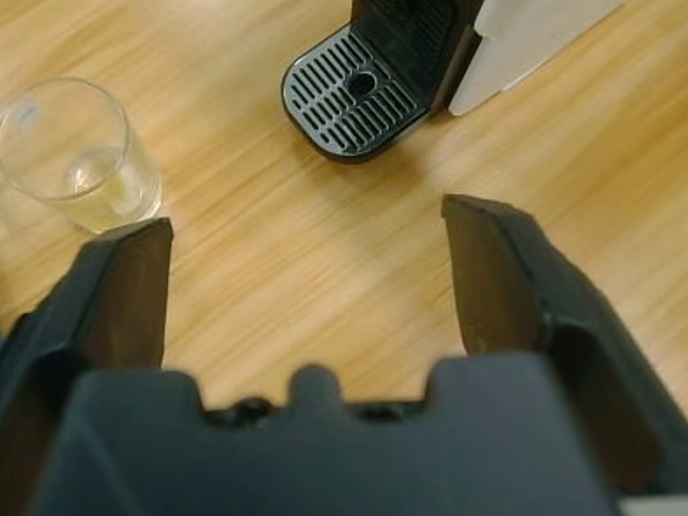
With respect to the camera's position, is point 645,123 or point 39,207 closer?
point 39,207

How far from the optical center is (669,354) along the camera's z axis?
0.349m

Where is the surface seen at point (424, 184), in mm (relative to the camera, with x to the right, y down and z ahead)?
(55, -51, 366)

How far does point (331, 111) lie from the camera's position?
34.9 cm

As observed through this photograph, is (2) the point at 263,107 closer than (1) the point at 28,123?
No

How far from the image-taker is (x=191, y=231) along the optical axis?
347 mm

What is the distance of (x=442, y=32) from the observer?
0.933 ft

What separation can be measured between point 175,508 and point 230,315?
0.298 meters

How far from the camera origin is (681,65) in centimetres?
39.9

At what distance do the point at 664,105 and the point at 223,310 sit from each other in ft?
1.127

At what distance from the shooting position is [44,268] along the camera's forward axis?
334mm

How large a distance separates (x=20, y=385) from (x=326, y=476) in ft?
0.154

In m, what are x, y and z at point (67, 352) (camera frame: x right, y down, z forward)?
(-0.040, 0.014, 0.073)

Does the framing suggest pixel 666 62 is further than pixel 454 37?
Yes

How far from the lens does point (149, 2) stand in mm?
383

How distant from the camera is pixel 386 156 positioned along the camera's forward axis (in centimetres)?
36.8

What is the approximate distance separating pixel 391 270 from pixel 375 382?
0.243ft

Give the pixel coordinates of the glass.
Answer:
(76,153)
